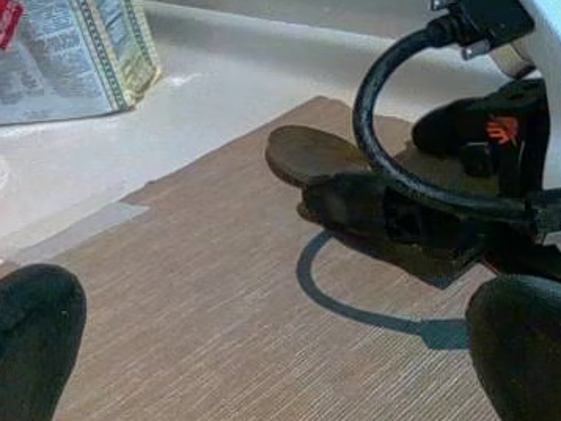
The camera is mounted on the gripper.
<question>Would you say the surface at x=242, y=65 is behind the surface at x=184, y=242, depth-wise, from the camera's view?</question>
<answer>yes</answer>
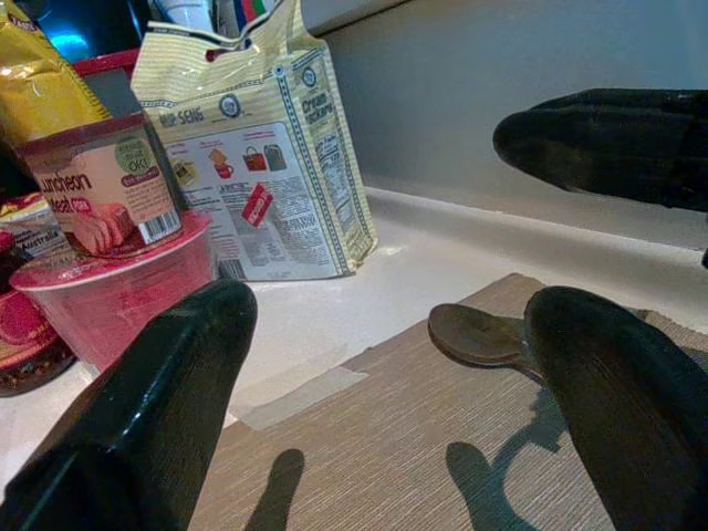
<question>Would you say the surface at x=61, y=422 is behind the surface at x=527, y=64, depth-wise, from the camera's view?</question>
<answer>no</answer>
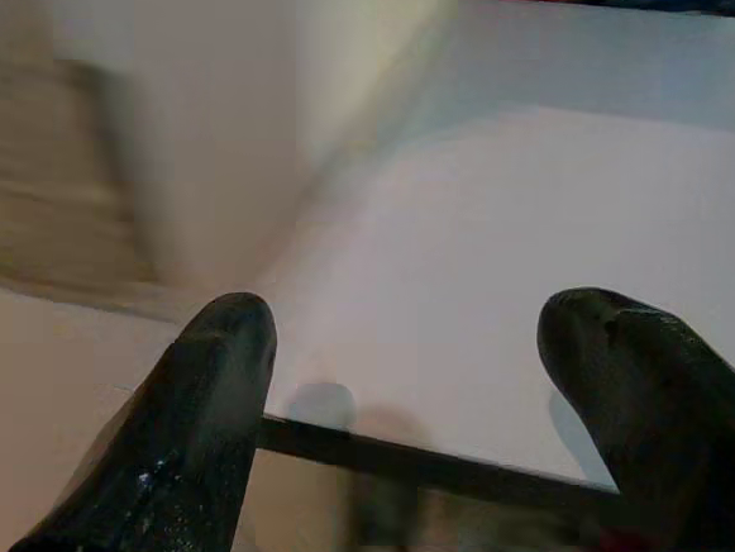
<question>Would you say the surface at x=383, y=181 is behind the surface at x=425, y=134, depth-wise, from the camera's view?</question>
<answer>no</answer>
